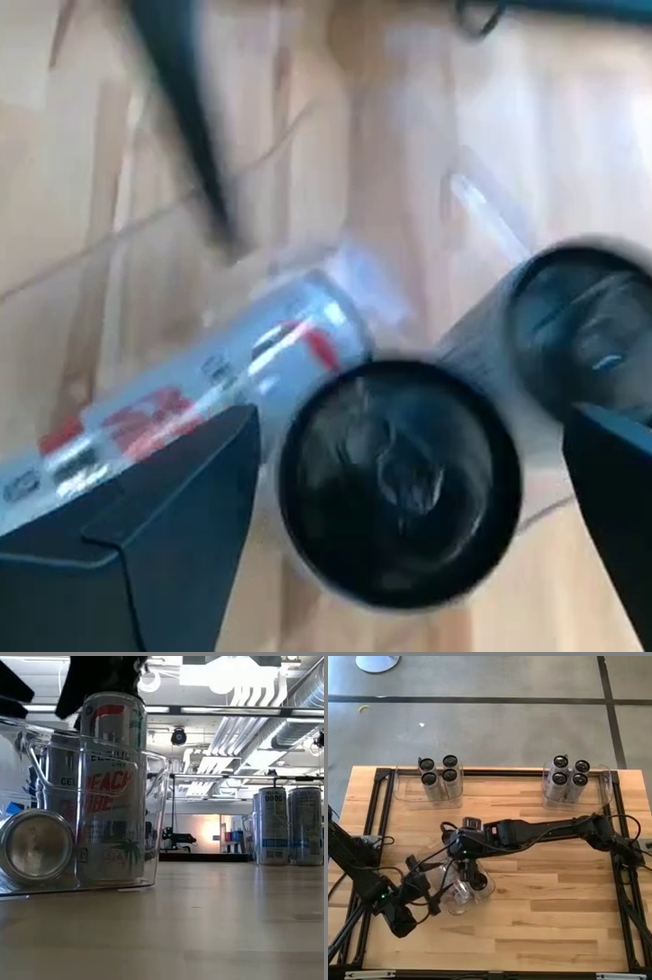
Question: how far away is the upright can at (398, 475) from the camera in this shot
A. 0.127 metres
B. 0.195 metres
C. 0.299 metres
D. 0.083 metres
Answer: A

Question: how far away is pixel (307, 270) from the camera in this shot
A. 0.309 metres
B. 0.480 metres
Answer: A

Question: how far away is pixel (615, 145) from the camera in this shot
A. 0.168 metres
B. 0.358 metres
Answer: B

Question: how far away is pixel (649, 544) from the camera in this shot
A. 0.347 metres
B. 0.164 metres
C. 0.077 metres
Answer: C

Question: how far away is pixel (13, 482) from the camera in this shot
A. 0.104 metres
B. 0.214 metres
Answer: B

